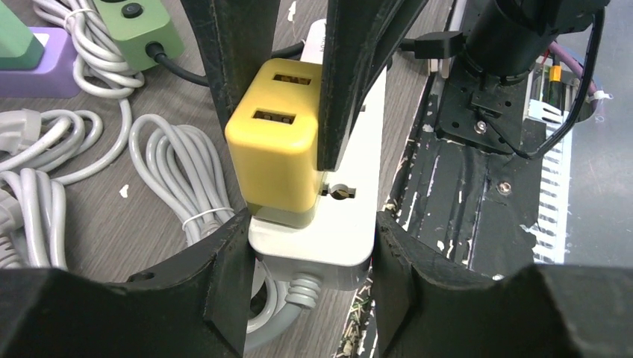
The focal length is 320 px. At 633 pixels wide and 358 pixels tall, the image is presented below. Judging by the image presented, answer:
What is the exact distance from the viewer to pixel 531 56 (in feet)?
0.867

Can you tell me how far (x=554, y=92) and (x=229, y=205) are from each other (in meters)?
0.317

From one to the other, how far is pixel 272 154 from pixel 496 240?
218 mm

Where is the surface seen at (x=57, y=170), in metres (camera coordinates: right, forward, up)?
(-0.202, 0.249, 0.008)

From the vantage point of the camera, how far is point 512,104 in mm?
284

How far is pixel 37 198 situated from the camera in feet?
0.660

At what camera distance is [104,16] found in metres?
0.240

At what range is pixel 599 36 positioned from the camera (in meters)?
0.229

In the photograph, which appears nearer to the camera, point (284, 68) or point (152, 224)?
point (284, 68)

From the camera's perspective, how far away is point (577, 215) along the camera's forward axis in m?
0.252

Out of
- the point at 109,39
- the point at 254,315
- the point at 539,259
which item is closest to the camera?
the point at 254,315

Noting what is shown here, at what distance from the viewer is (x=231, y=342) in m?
0.103

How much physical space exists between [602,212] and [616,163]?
2.06 inches

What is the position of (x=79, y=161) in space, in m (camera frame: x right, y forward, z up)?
(-0.188, 0.253, 0.016)

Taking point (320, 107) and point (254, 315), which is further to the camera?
point (254, 315)

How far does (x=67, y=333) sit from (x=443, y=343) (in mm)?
62

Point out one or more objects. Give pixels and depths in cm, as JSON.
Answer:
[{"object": "long white power strip", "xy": [321, 254], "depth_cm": 11.6}]

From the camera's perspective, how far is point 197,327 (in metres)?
0.074
